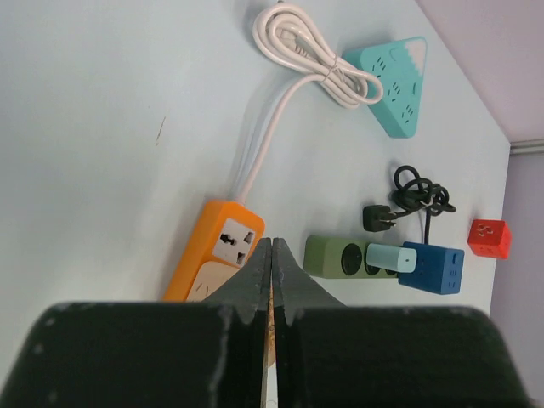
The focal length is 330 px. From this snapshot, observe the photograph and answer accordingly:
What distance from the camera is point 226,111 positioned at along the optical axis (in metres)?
0.305

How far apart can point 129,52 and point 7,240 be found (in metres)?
0.155

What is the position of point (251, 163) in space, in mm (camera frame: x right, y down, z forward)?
(-23, -42, 325)

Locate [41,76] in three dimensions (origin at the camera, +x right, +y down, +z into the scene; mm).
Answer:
(-152, -84, 214)

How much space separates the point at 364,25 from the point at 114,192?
38.4cm

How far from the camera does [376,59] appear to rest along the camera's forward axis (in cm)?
40.2

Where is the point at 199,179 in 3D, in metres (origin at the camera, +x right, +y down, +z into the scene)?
(-0.066, -0.023, 0.288)

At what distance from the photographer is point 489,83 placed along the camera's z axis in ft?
2.208

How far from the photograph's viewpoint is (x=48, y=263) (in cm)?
21.9

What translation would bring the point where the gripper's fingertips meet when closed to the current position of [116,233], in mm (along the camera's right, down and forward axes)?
(-116, 2, 97)

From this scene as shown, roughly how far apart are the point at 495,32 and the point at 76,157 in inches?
25.69

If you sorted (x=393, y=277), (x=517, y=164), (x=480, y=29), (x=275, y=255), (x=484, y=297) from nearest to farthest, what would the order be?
(x=275, y=255)
(x=393, y=277)
(x=480, y=29)
(x=484, y=297)
(x=517, y=164)

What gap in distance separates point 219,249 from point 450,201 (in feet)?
1.725

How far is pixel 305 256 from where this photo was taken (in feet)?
1.232

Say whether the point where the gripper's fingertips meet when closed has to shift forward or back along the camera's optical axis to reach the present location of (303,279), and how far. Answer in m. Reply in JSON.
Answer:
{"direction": "back", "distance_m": 0.053}

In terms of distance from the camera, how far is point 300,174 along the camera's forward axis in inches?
14.49

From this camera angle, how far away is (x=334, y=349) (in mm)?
31

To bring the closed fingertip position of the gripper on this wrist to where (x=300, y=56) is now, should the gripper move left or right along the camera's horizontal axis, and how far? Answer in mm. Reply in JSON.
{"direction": "right", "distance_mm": 27}

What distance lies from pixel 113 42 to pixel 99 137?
71 millimetres

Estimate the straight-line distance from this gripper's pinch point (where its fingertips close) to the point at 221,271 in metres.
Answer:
0.123

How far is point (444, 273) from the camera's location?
41.0 cm

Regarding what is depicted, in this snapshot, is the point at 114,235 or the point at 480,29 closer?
the point at 114,235

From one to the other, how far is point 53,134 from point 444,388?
25.8 centimetres

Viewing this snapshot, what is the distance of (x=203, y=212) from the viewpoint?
0.931 feet

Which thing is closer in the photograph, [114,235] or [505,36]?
[114,235]

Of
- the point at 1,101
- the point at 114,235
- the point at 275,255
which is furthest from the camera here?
the point at 114,235

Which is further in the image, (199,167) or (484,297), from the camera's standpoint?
(484,297)
